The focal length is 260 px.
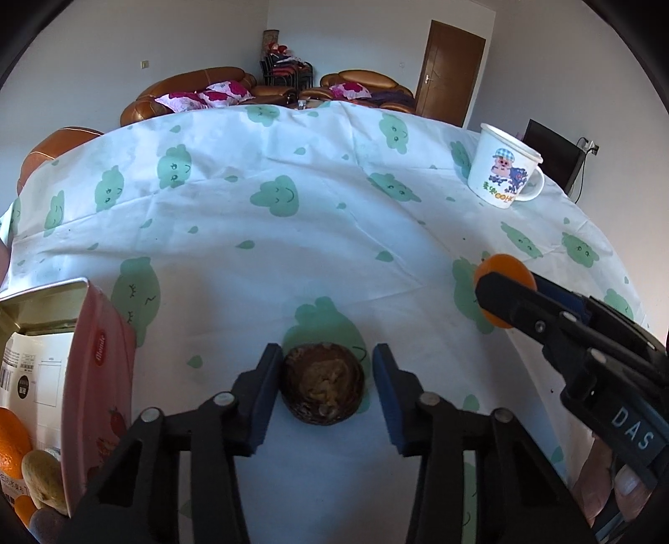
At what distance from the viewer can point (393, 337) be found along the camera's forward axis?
0.140 m

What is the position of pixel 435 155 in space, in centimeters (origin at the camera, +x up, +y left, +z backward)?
(18.9, -15.6, -31.2)

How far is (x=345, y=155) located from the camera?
0.281m

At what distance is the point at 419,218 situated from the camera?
21.9cm

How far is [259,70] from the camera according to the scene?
2.811 m

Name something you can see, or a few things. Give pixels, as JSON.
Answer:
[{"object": "pink tin", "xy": [103, 376]}]

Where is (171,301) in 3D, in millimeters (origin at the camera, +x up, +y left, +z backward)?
(-9, 96, -137)

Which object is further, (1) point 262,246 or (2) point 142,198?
(2) point 142,198

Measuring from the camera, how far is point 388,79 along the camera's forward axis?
268.2cm

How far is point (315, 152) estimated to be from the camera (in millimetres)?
271

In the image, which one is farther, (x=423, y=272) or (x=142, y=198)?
(x=142, y=198)

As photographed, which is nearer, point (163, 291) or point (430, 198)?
point (163, 291)

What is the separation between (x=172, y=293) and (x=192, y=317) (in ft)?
0.083

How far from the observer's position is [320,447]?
99 mm

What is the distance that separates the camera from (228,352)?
12.3 centimetres

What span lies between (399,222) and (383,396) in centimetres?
15.0

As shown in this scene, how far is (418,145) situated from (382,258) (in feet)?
0.768

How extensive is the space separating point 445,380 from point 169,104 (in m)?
2.556
